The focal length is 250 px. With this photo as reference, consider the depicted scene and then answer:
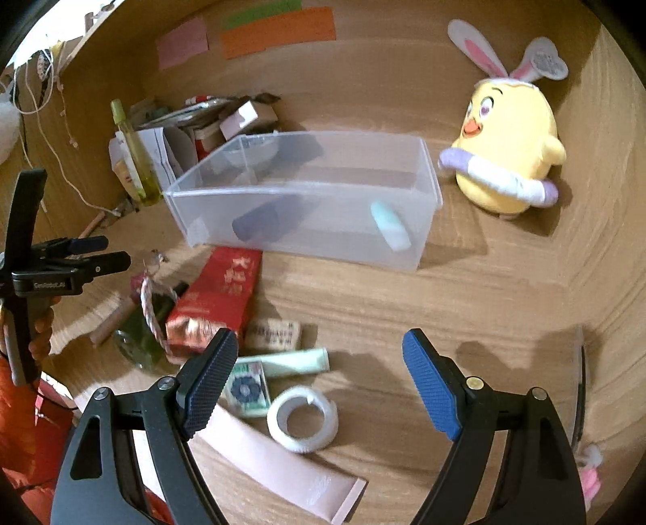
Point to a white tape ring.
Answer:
(302,417)

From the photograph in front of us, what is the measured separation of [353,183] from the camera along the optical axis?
1.071 ft

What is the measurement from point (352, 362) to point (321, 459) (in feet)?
0.23

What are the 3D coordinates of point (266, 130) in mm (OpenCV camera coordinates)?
(-88, -232, 370)

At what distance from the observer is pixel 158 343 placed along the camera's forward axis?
0.15 meters

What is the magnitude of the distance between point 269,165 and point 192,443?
1.134 feet

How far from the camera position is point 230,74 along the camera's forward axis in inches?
13.07

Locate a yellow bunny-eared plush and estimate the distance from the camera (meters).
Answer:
(504, 149), 0.178 meters

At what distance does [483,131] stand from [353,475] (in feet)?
1.06

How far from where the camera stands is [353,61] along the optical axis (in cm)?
27.7

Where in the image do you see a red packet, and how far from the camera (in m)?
[218, 298], 0.177 m

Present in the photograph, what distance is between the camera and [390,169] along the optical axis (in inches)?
11.63

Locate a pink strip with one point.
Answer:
(277,464)

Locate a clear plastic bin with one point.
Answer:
(419,190)

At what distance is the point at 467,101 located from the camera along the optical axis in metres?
0.26

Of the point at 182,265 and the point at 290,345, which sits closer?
the point at 290,345

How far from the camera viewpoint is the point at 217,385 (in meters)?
0.09

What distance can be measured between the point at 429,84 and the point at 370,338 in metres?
0.36

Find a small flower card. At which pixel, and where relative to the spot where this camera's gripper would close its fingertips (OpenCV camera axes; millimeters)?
[246,390], offset (-45, 37, 4)

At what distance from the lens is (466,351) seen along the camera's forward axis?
15.2 cm

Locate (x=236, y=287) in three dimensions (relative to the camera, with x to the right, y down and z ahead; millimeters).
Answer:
(-69, 17, 202)

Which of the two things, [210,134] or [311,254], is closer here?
[311,254]

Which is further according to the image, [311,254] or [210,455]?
[311,254]
